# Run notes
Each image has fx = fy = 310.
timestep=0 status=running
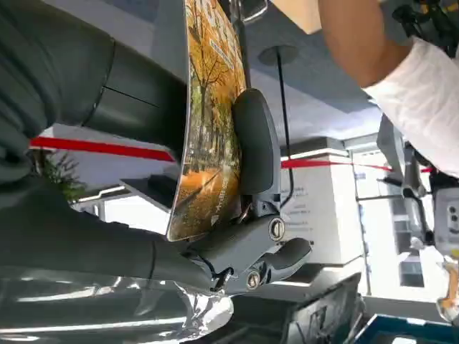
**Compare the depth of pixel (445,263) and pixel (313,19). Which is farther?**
Pixel (445,263).

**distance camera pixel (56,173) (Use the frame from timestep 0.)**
269 centimeters.

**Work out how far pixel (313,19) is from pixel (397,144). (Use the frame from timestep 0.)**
309 centimeters.

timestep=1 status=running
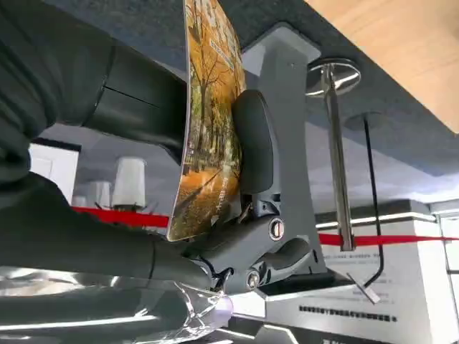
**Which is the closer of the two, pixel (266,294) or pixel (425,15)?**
Pixel (425,15).

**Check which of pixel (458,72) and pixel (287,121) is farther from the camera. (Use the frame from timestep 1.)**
Pixel (287,121).

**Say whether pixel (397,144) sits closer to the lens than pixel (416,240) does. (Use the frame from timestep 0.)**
No.

